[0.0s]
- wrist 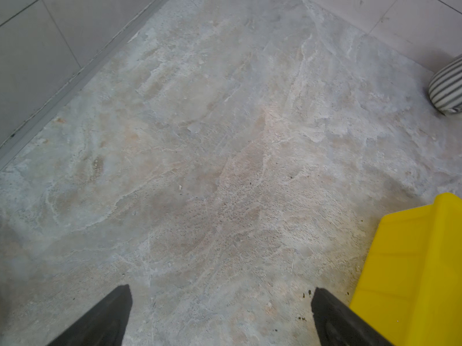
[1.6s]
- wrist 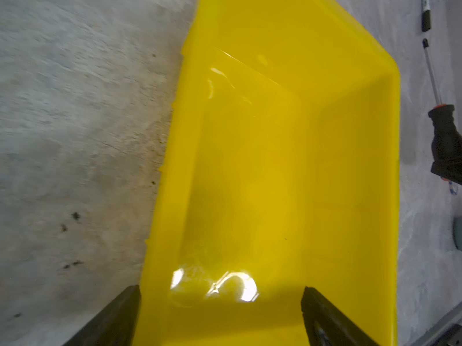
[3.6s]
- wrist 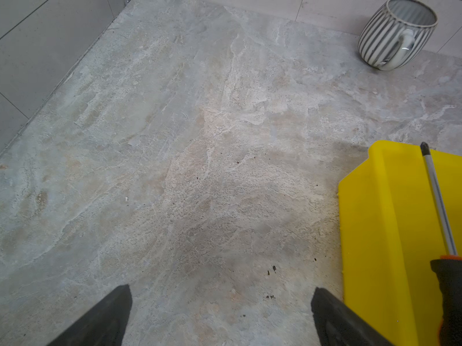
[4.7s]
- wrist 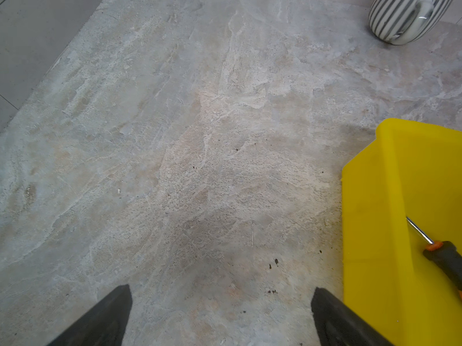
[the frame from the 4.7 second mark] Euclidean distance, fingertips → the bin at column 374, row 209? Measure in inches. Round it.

6 inches

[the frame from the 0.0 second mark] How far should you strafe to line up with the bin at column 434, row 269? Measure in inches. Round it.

Right by 7 inches

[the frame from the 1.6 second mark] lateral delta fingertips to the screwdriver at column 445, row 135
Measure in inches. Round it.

Right by 12 inches

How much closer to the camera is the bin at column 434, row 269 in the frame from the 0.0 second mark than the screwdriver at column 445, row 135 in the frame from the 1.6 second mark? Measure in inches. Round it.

4 inches

